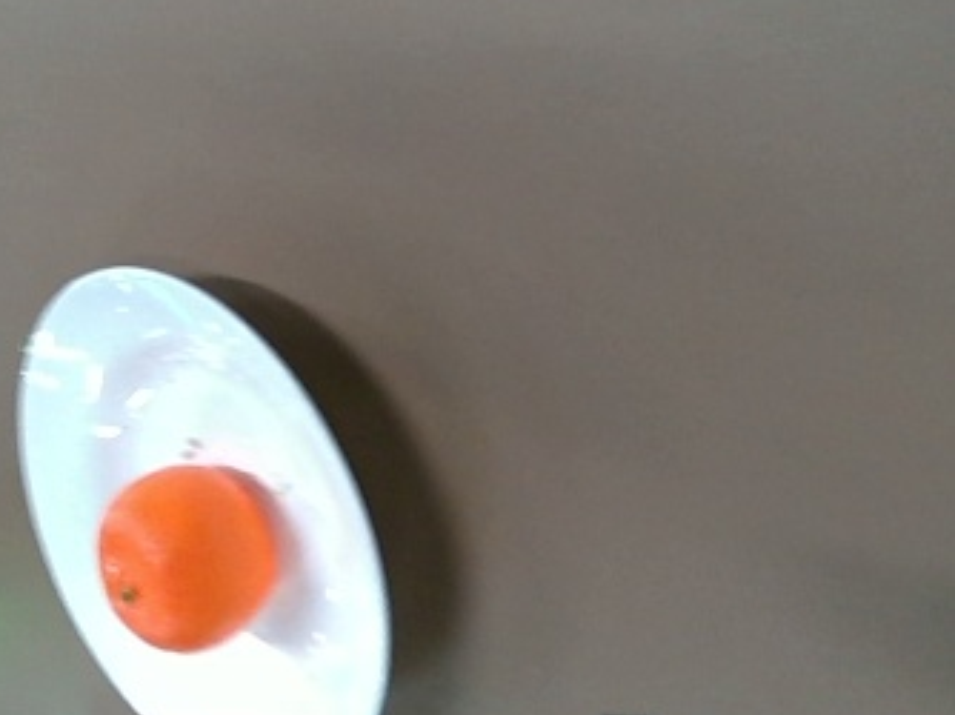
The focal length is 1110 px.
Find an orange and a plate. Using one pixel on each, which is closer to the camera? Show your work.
Orange: pixel (187, 547), depth ≈ 42.3 cm
Plate: pixel (141, 376), depth ≈ 48.0 cm
Depths: 42.3 < 48.0
Closer to the camera: orange
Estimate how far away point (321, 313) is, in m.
0.414
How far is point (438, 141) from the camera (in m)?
0.357
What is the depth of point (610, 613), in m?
0.357
